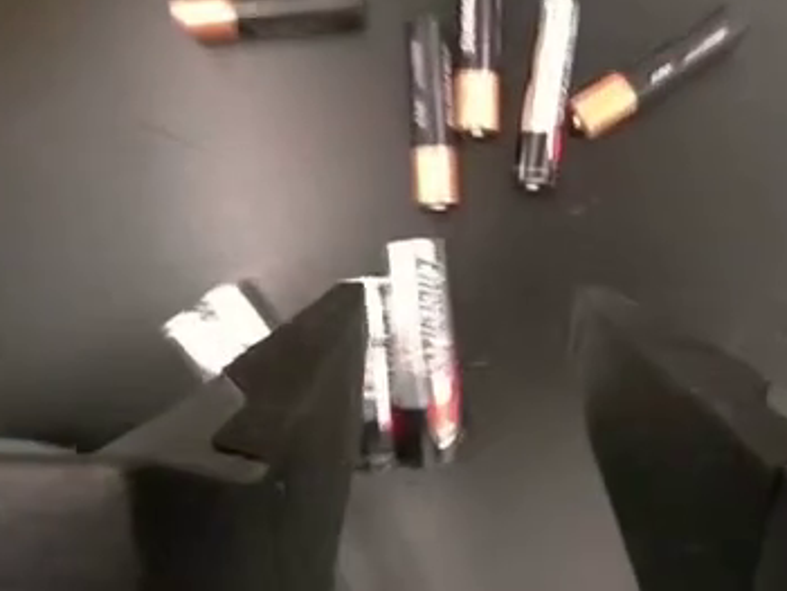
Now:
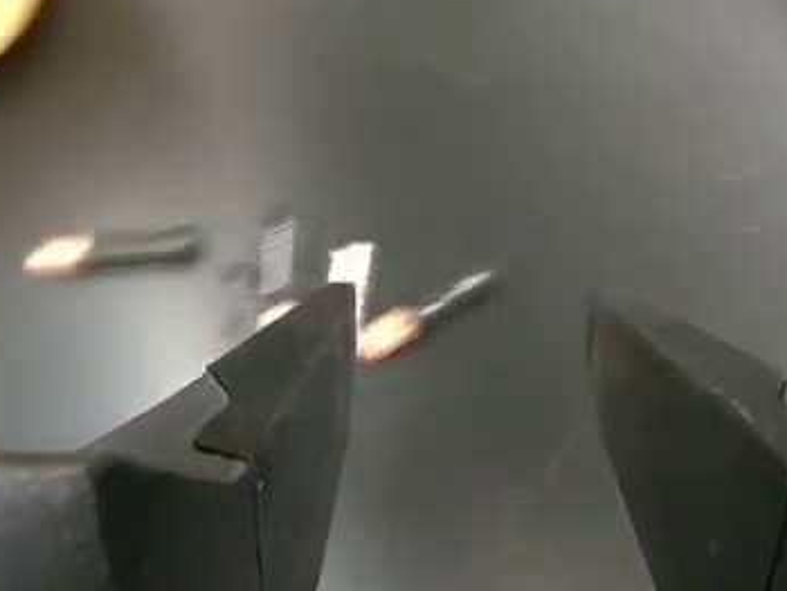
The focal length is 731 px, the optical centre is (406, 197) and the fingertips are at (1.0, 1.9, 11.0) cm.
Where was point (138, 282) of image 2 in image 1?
[301, 49]
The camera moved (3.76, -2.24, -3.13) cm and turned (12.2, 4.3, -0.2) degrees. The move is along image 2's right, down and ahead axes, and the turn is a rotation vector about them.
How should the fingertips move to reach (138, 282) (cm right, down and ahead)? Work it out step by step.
In image 1: (301, 49)
Lens distortion: small
Corrected for the turn = (301, 49) rotated by (-12.2, -4.3, 0.2) degrees = (247, 205)
Shift in x = 247 - 138 = 109 px
Pixels from centre = 247 - 406 = -159 px
Depth = (focal length * move right - pixels from centre * move ahead) / shift = (731 * 3.76 - (-159) * (-3.13)) / 109 = (2748.56 - 497.67) / 109 = 2250.89 / 109 = 20.7 cm
Right of the camera = (x - centre x) * depth / focal length = (138 - 406) * 20.7 / 731 = -7.6 cm
Down from the camera = (y - centre y) * depth / focal length = (282 - 197) * 20.7 / 731 = 2.4 cm
Offset = (right, down, depth) - fingertips = (-7.6, 2.4, 20.7) - (1.0, 1.9, 11.0) = (-8.6, 0.5, 9.7) cm
Would the fingertips close on that exact spot? no
